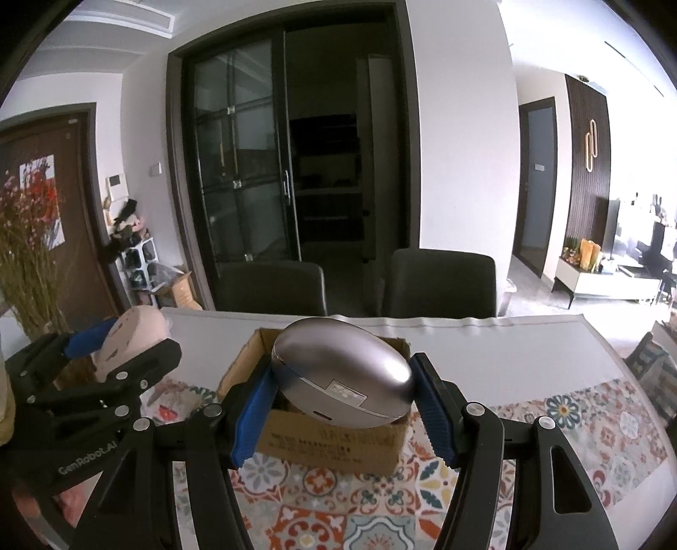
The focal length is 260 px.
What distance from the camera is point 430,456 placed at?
0.327 m

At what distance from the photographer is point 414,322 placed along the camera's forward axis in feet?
2.131

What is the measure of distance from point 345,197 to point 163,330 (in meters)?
3.180

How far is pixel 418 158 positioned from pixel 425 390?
136.4cm

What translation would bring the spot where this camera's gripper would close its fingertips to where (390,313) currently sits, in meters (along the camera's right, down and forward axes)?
(0.155, 0.037, 0.717)

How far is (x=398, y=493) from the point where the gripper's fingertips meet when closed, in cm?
30.0

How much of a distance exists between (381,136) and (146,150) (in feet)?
5.390

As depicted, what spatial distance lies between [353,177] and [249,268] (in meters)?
2.558

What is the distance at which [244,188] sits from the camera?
1.487 meters

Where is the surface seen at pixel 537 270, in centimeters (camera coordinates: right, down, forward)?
(240.7, -25.2, 255.9)

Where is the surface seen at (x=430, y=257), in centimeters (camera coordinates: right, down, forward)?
(28.3, -11.1, 80.8)

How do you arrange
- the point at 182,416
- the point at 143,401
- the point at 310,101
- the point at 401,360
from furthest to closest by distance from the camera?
the point at 310,101 > the point at 182,416 > the point at 143,401 > the point at 401,360

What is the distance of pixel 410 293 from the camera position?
0.826 meters

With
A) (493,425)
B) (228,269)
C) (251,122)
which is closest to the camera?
(493,425)

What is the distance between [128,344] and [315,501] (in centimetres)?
32.1

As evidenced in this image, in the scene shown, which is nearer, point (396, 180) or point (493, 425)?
point (493, 425)

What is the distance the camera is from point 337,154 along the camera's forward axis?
2812mm

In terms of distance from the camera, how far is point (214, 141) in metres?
1.342

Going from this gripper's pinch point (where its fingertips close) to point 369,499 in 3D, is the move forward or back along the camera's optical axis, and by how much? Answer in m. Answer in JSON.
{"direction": "forward", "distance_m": 0.147}

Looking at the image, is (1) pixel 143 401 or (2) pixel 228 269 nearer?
(1) pixel 143 401

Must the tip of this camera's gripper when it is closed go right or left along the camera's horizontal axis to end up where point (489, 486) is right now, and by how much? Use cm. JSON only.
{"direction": "right", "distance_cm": 3.4}

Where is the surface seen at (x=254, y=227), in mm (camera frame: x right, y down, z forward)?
(-574, -418, 1606)

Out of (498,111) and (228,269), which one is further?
(498,111)

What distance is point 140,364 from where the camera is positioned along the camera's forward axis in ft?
0.332

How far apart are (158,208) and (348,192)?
2193 mm

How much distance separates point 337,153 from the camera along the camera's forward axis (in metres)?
2.801

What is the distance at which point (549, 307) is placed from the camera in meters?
1.907
